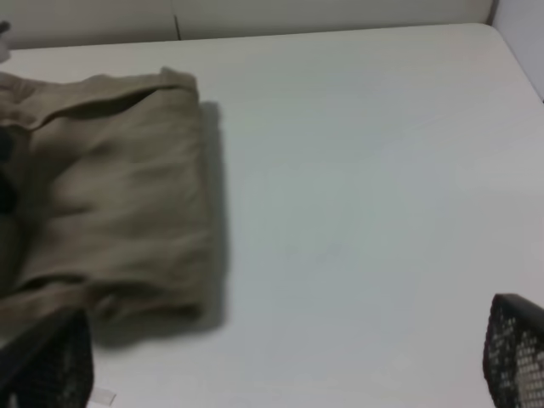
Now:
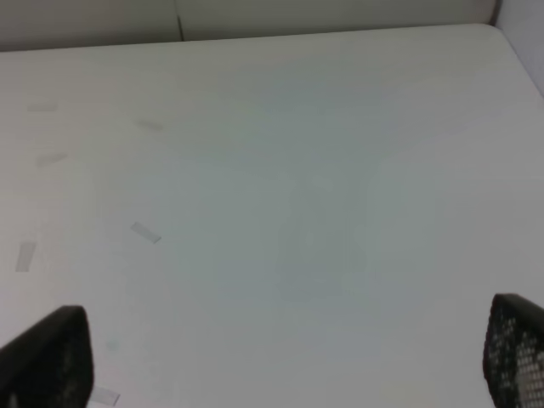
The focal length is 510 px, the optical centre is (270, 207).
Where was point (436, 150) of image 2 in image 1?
[433, 149]
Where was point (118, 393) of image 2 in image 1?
[116, 394]
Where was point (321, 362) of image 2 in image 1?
[319, 362]
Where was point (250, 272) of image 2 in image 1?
[247, 272]
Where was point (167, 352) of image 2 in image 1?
[165, 352]
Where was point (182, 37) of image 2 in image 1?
[179, 36]
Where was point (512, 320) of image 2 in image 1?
on the gripper
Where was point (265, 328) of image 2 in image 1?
[263, 328]
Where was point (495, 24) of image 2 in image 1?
[491, 23]
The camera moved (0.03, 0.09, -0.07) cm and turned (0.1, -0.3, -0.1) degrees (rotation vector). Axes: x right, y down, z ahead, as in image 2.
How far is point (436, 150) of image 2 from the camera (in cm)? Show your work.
Same point in image 1: (433, 149)
Lens distortion: small
Corrected for the turn = (433, 149) rotated by (-0.1, 0.3, 0.1) degrees = (436, 150)
Parallax in x = 436 - 436 = 0 px, too small to triangulate
Depth by eye ≈ 51.2 cm
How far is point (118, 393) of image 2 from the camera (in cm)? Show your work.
Same point in image 1: (116, 394)
Lens distortion: small
Corrected for the turn = (116, 394) rotated by (-0.1, 0.3, 0.1) degrees = (118, 394)
Parallax in y = 394 - 393 = 1 px, too small to triangulate
Depth by eye ≈ 37.1 cm
